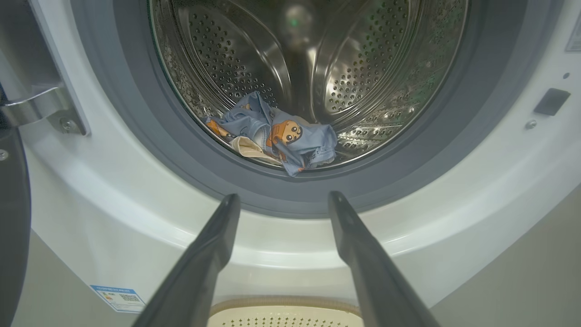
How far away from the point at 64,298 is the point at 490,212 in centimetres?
67.2

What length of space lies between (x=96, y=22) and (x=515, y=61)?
0.933ft

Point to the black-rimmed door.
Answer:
(11,218)

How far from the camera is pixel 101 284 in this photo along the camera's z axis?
11.41 inches

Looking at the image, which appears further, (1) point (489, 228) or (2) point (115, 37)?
(1) point (489, 228)

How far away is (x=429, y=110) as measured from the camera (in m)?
0.230

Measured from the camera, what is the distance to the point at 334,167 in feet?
0.897

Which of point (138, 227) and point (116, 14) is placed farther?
point (138, 227)

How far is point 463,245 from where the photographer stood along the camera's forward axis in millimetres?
263

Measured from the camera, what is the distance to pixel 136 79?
154 mm

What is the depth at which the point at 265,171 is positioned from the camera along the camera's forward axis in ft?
0.871

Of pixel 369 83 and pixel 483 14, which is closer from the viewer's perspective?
pixel 483 14

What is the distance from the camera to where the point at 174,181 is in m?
0.208

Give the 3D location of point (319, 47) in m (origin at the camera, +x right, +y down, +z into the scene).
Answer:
(0.059, -0.231, 0.446)

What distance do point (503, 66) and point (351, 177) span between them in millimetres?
162

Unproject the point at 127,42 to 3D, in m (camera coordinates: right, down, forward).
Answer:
(-0.109, -0.079, 0.142)

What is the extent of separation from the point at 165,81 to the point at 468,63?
0.267 meters

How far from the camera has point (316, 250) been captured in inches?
11.05
